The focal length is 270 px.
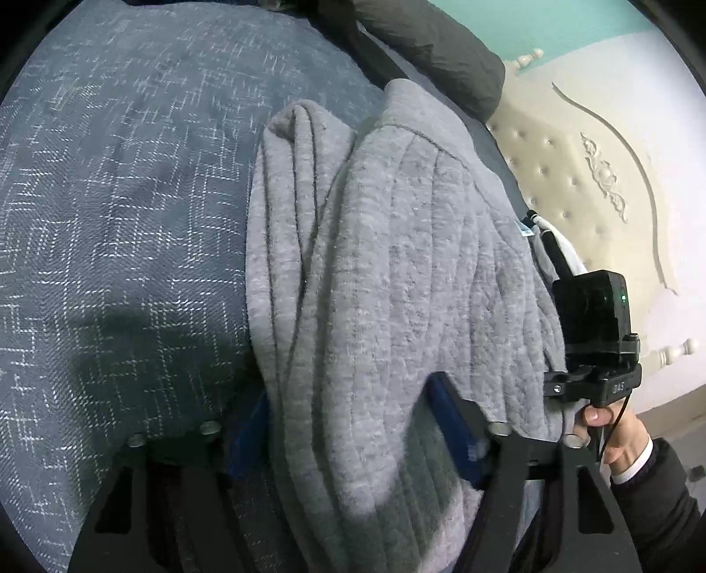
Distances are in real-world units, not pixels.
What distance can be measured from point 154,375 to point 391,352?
8.4 centimetres

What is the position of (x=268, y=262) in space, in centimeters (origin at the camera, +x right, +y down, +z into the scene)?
(-3.4, -1.6, 10.4)

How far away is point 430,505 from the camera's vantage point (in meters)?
0.084

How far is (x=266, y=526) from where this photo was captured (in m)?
0.077

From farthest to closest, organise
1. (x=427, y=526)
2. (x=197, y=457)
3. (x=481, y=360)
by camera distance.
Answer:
(x=481, y=360), (x=427, y=526), (x=197, y=457)

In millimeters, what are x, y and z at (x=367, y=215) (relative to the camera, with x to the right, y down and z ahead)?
(5, -30, 92)

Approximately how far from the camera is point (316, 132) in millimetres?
115

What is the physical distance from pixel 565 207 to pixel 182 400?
1.136m

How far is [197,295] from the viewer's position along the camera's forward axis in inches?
3.58

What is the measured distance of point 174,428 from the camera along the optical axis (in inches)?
2.83

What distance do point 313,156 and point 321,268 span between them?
6.0cm

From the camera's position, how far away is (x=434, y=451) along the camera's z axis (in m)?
0.093

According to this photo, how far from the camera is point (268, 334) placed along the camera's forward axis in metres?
0.096

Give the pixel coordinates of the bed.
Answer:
(110, 199)

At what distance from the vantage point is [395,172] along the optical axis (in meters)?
0.105

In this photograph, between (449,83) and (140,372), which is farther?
(449,83)

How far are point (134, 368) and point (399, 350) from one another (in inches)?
3.70

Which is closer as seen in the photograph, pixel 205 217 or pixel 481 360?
pixel 205 217
